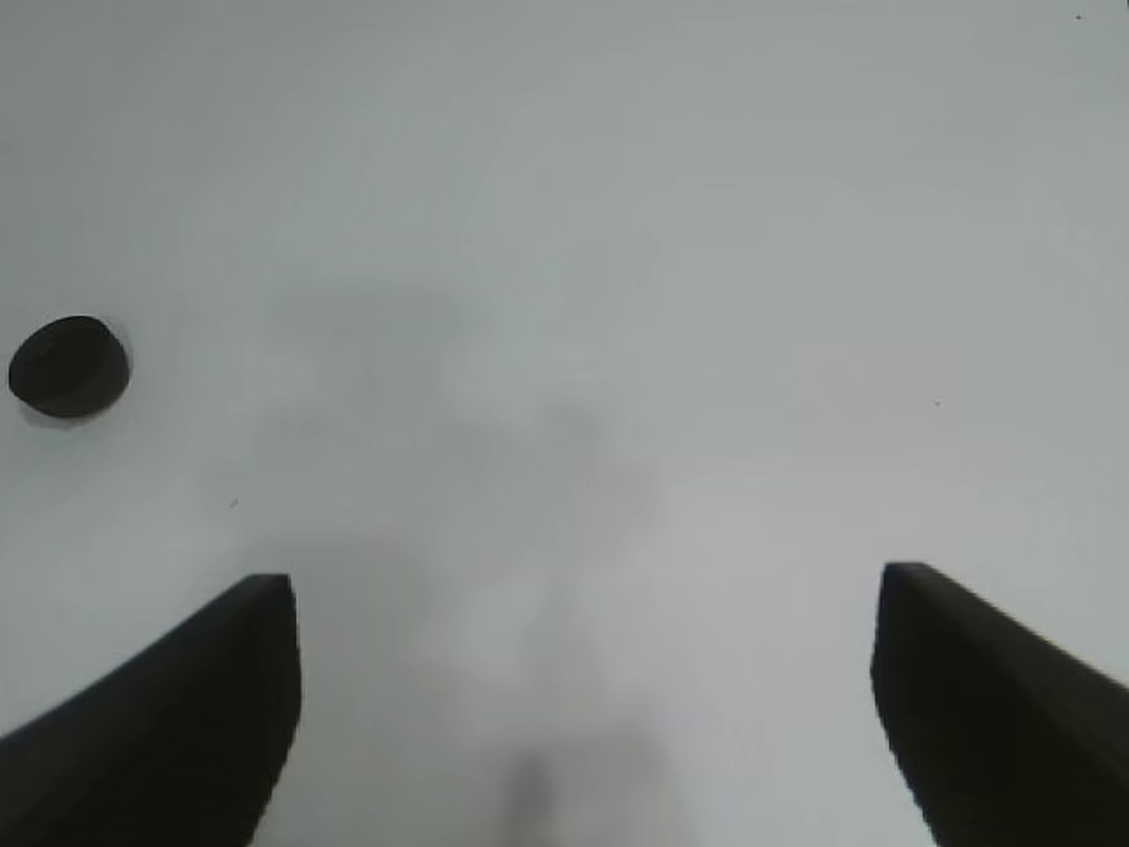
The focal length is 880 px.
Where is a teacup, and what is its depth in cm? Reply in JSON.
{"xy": [66, 367], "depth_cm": 38.8}
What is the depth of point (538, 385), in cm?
39.5
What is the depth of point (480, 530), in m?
0.362
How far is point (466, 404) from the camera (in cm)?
39.2
